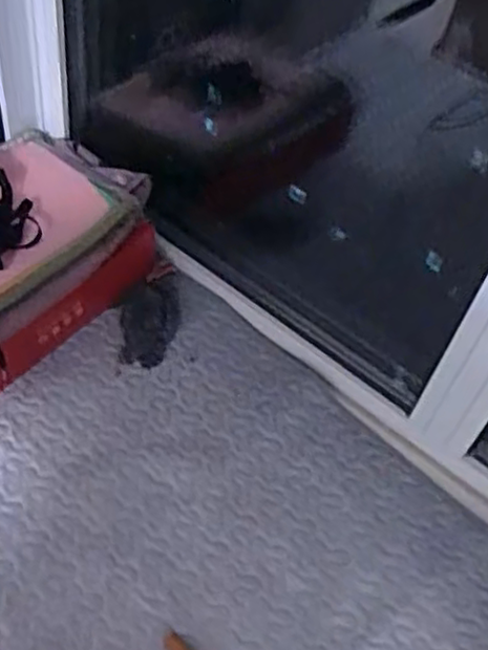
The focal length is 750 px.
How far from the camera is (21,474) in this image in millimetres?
825

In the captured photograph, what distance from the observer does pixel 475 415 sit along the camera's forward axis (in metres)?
0.838

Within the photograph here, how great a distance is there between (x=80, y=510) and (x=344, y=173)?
0.652m

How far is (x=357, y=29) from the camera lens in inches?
59.75

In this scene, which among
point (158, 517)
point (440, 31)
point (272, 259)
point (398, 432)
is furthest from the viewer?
point (440, 31)

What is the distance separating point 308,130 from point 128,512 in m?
0.628

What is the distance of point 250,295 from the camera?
3.336 feet

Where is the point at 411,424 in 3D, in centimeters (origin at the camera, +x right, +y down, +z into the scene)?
(19.1, 11.5, 89.4)

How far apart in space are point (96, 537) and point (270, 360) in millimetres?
311

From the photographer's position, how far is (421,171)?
126.2 cm

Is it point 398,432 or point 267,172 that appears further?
point 267,172

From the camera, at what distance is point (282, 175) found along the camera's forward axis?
1.105 metres

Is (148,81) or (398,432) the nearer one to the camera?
(398,432)

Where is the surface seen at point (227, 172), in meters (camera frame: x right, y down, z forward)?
(-0.026, -0.216, 1.071)

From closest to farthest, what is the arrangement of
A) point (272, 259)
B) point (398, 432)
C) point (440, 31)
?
point (398, 432) < point (272, 259) < point (440, 31)

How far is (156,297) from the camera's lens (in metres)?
0.991

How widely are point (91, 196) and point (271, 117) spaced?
0.311 meters

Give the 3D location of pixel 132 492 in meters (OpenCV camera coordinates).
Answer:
(-0.124, 0.185, 0.826)

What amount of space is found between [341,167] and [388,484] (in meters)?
0.517

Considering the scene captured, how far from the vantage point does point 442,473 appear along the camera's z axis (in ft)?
2.855

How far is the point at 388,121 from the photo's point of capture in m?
1.272

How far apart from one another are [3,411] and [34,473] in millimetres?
91
